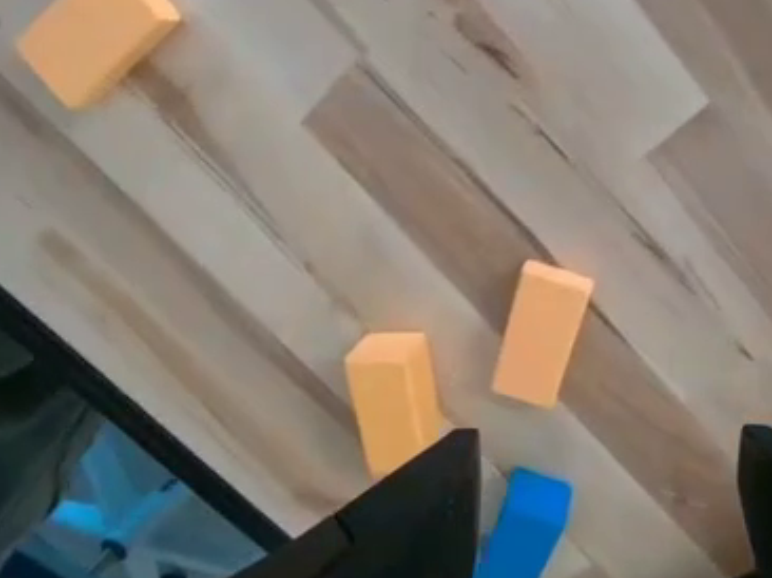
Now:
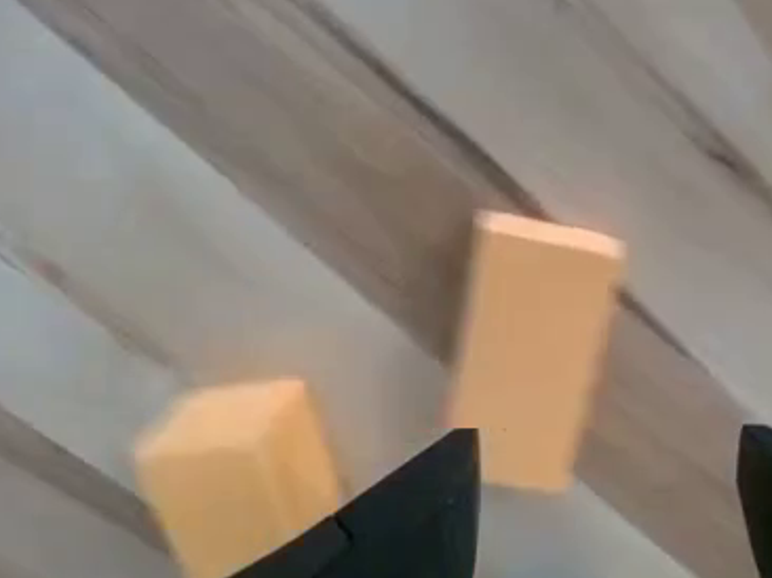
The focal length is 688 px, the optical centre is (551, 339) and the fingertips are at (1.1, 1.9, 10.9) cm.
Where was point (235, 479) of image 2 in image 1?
[390, 378]
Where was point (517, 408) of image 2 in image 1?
[531, 359]
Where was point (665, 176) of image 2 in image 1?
[618, 251]
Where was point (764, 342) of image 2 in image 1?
[668, 341]
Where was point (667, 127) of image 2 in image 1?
[621, 227]
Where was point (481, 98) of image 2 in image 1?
[530, 205]
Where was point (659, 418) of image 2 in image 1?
[608, 375]
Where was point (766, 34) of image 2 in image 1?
[673, 189]
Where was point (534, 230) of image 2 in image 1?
[550, 274]
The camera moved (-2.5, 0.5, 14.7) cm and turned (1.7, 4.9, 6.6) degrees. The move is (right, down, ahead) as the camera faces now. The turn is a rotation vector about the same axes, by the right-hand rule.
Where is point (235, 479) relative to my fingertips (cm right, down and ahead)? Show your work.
Same point in image 1: (390, 378)
Lens distortion: small
With the camera's turn undone = (390, 378) rotated by (-1.7, -4.9, -6.6) degrees = (333, 422)
Parallax in x = 333 − 235 = 98 px
Pixels from centre = 333 − 551 = -218 px
Depth = (focal length × move right − pixels from centre × move ahead) / parallax = (688 × (-2.5) − (-218) × 14.7) / 98 = (-1720 − (-3204.6)) / 98 = 1484.6 / 98 = 15.1 cm
Right of the camera = (x − centre x) × depth / focal length = (235 − 551) × 15.1 / 688 = -6.9 cm
Down from the camera = (y − centre y) × depth / focal length = (479 − 339) × 15.1 / 688 = 3.1 cm
Offset = (right, down, depth) − fingertips = (-6.9, 3.1, 15.1) − (1.1, 1.9, 10.9) = (-8.0, 1.2, 4.2) cm
Between the fingers? no
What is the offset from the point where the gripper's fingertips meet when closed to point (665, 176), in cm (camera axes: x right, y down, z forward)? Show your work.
Same point in image 1: (618, 251)
Lens distortion: small
With the camera's turn undone = (618, 251) rotated by (-1.7, -4.9, -6.6) degrees = (550, 268)
Parallax in x = 550 − 665 = -115 px
Pixels from centre = 550 − 551 = -1 px
Depth = (focal length × move right − pixels from centre × move ahead) / parallax = (688 × (-2.5) − (-1) × 14.7) / (-115) = (-1720 − (-14.7)) / (-115) = -1705.3 / (-115) = 14.8 cm
Right of the camera = (x − centre x) × depth / focal length = (665 − 551) × 14.8 / 688 = 2.5 cm
Down from the camera = (y − centre y) × depth / focal length = (176 − 339) × 14.8 / 688 = -3.5 cm
Offset = (right, down, depth) − fingertips = (2.5, -3.5, 14.8) − (1.1, 1.9, 10.9) = (1.4, -5.4, 3.9) cm
Between the fingers? no
